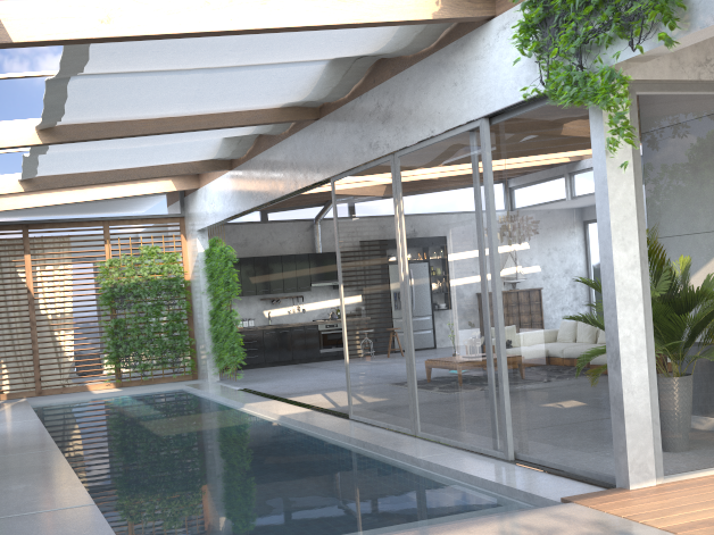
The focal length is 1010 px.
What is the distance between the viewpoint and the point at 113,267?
60.6 feet

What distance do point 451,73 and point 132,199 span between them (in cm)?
1148

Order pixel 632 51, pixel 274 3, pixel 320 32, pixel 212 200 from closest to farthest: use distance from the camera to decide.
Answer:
pixel 632 51, pixel 274 3, pixel 320 32, pixel 212 200

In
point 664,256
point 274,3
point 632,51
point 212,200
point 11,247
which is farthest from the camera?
point 11,247

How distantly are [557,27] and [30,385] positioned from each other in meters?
14.2

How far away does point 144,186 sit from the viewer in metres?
17.5

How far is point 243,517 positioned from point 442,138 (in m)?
3.65

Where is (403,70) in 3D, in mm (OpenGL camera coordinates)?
(427, 1814, -9387)

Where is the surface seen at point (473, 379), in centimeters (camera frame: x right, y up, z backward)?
(98, -95, -841)

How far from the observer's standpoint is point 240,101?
34.0 ft

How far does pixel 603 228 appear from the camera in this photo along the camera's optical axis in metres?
6.54

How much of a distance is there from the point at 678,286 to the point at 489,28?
251 centimetres

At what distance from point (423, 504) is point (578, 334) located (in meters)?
1.61

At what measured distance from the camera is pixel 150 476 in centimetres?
895

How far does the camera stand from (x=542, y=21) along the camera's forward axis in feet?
22.5

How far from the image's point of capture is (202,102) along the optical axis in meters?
10.1

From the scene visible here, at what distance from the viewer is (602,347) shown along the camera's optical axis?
6786 millimetres

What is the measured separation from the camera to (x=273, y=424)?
1192 cm

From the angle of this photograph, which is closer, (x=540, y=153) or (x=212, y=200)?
(x=540, y=153)

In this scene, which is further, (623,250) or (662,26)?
(623,250)

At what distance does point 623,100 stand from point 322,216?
626 inches

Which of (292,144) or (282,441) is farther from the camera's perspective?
(292,144)

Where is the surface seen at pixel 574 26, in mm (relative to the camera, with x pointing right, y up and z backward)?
(1403, 1550, -6525)
